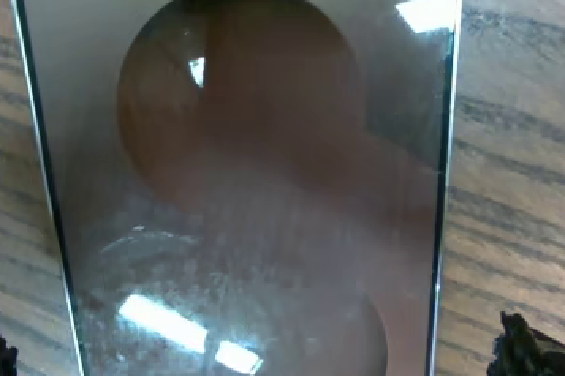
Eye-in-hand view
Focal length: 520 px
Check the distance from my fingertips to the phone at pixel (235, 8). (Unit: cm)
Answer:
approx 6.2 cm
